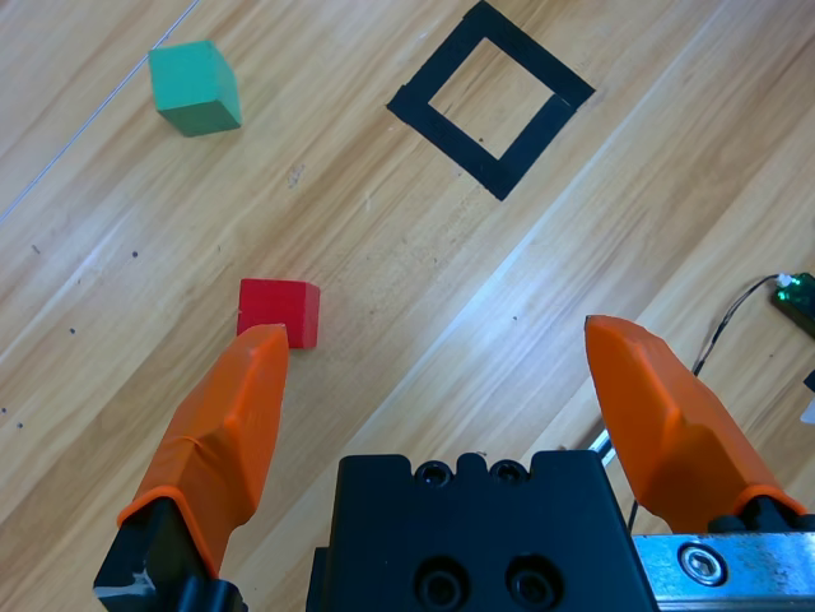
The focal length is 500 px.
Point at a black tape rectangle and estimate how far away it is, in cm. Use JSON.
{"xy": [499, 175], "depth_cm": 33.8}
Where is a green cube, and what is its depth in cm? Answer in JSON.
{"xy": [196, 98], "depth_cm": 30.4}
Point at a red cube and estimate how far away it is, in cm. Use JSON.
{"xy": [289, 302], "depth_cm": 28.5}
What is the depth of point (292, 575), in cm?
32.3
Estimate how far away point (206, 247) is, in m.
0.339
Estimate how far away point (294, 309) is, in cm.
28.5
